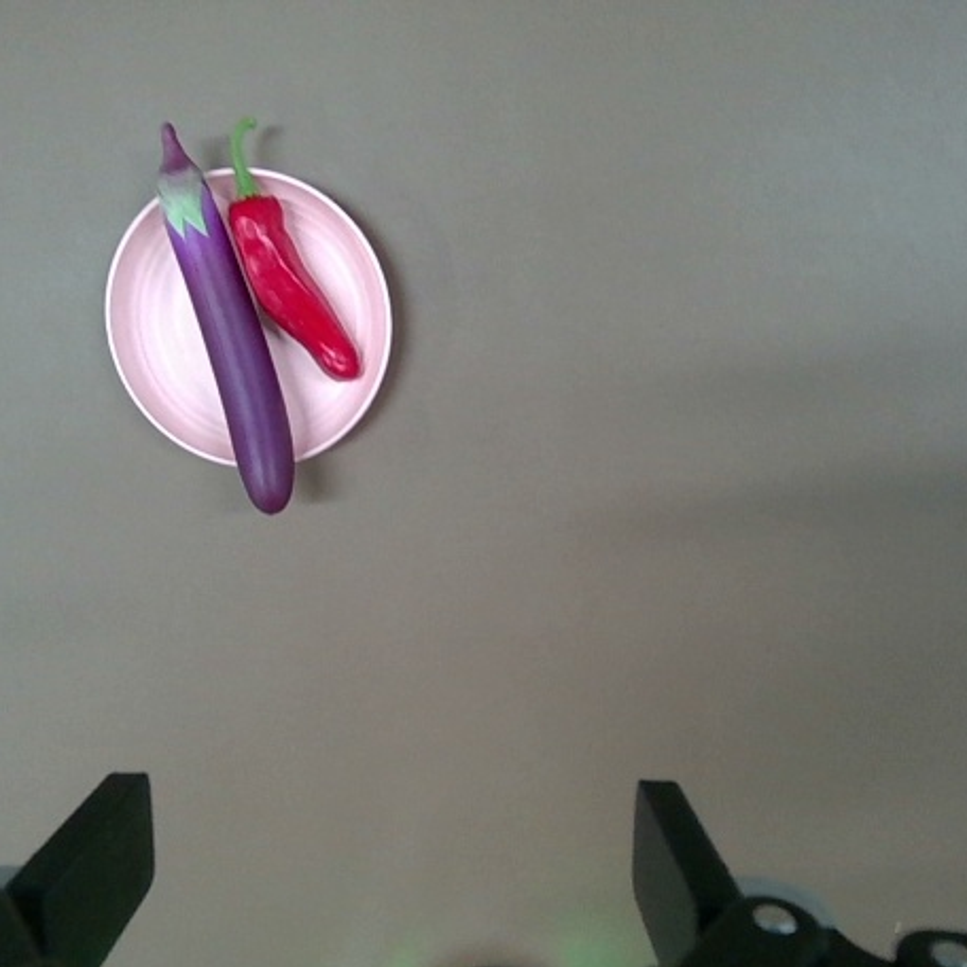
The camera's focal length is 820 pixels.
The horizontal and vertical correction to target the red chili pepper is 9.6 centimeters left and 18.2 centimeters up.
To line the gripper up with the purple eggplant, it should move 13.1 centimeters left and 16.5 centimeters up.
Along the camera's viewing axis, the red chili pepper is 52.6 centimeters out.
